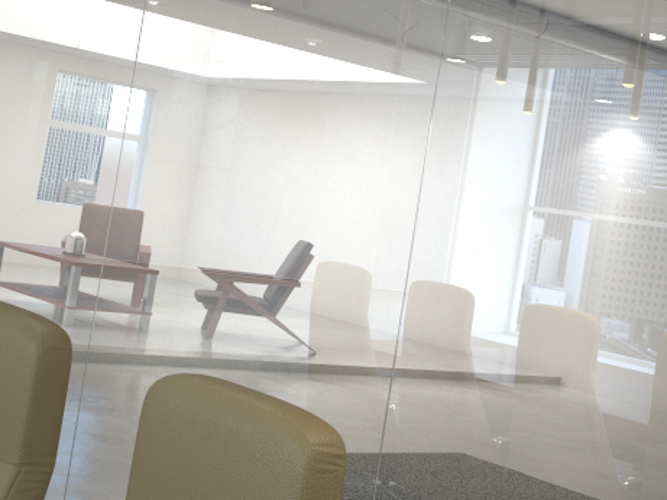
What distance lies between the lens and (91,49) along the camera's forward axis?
19.9 feet

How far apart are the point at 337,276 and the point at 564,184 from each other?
105 centimetres

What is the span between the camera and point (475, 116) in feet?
13.2

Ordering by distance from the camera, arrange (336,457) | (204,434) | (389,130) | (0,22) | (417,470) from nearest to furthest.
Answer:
(336,457) < (204,434) < (417,470) < (389,130) < (0,22)

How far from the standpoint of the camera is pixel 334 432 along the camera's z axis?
1747mm

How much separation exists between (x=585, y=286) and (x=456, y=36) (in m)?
1.00

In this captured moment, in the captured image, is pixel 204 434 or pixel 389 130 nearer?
pixel 204 434

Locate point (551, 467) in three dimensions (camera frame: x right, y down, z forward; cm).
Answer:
(62, 61, 365)

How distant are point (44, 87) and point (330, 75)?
2.30 meters

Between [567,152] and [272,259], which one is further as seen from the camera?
[272,259]

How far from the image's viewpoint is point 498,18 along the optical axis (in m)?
3.99

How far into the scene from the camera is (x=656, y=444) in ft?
11.1

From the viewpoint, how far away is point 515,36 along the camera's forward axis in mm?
3917

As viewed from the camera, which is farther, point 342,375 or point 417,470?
point 342,375

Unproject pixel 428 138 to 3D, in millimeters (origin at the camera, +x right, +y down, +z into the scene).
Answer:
(313, -367, 4179)

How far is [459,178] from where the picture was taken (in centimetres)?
405

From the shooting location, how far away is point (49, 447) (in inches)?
92.5

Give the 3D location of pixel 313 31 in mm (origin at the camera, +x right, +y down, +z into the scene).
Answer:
(-75, -814, 4731)

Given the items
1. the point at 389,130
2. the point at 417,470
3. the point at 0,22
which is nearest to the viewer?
the point at 417,470

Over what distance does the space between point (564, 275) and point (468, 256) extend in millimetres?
403

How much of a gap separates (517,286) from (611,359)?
41cm

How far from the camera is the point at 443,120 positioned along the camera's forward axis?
13.6 ft

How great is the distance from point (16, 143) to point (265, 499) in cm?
516
